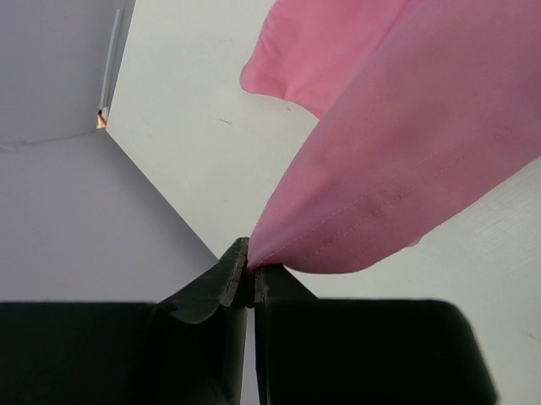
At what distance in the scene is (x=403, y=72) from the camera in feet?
0.582

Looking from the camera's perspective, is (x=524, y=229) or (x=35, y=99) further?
(x=35, y=99)

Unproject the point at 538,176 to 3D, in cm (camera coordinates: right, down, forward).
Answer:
(20.2, -2.3, 24.3)

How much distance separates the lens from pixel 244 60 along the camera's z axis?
0.351 meters

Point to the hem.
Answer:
(389,169)

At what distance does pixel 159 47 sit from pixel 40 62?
0.157 meters

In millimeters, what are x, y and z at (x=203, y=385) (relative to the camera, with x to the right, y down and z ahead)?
(-12, 34, 63)

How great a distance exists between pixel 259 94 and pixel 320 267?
27.4cm

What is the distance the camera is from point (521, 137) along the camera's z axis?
17.7 centimetres

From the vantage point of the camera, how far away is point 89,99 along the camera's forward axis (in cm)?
52.4

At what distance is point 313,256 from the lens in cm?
12.3

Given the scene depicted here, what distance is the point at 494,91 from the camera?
0.557 feet

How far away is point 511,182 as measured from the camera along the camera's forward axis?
0.254 m

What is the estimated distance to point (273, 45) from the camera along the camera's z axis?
12.13 inches

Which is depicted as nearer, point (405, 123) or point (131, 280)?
point (405, 123)

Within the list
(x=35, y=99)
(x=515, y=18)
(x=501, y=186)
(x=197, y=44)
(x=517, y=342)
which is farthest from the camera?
(x=35, y=99)

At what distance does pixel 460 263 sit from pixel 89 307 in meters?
0.333

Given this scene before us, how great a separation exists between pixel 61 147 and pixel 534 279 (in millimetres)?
634
